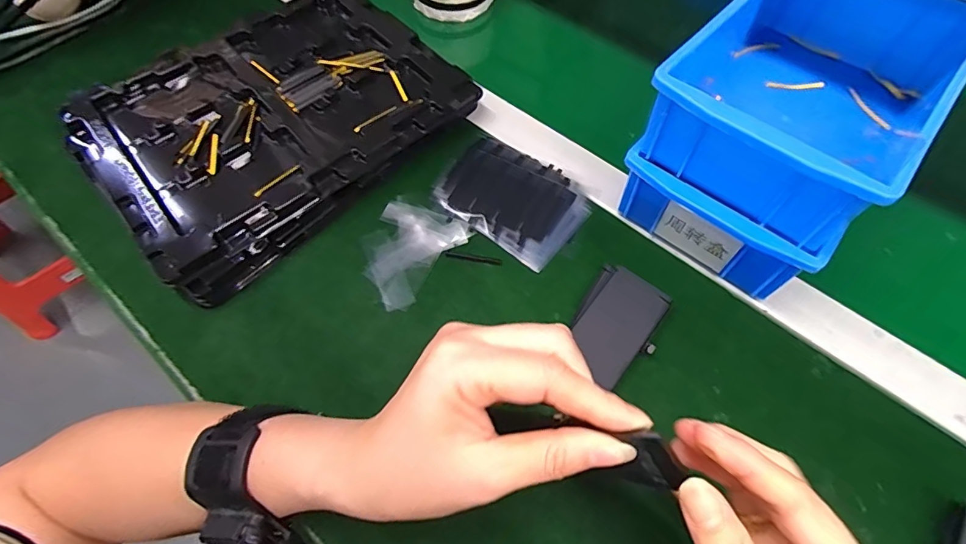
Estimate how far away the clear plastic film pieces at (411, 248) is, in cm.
36.0
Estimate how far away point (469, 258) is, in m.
0.355
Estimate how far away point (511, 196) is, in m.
0.372
